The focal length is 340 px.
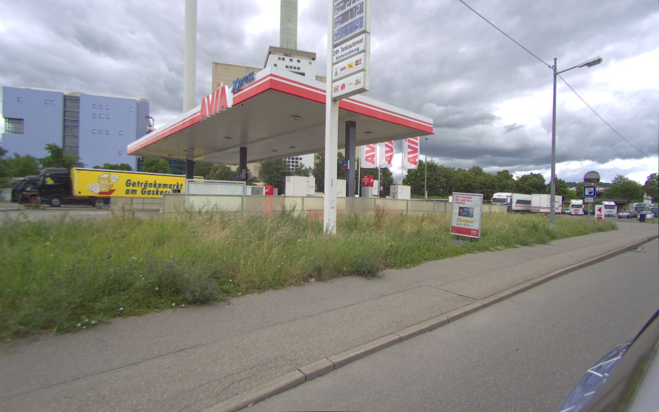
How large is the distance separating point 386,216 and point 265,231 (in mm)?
7054

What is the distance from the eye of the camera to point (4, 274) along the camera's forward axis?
3841mm

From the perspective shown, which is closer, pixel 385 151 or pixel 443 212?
pixel 443 212

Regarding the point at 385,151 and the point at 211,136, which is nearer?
the point at 211,136

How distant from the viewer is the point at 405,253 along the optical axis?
782cm

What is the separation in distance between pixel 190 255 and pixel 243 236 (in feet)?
3.96

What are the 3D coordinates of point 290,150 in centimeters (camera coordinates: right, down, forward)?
(-273, -385, 2666)

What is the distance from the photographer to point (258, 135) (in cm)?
2031

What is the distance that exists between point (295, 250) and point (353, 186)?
378 inches

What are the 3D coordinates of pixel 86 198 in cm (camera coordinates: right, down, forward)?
(-2531, -36, 3611)

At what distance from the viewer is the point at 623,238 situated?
615 inches

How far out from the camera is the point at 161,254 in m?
5.53

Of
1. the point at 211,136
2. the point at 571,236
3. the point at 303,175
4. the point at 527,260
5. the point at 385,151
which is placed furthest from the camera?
the point at 385,151

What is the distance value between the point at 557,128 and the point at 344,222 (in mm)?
11961

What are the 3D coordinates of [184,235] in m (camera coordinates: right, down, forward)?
(-2.85, 0.66, 6.92)

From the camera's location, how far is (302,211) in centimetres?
1117

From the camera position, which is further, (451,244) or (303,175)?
(303,175)

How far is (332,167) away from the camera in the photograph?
9.53 metres

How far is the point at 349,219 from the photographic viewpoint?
11433mm

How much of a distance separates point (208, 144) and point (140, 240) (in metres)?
18.5

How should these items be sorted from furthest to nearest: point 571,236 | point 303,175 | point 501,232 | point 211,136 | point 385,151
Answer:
1. point 385,151
2. point 211,136
3. point 571,236
4. point 303,175
5. point 501,232

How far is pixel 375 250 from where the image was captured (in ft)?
23.2

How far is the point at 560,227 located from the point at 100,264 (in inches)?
663
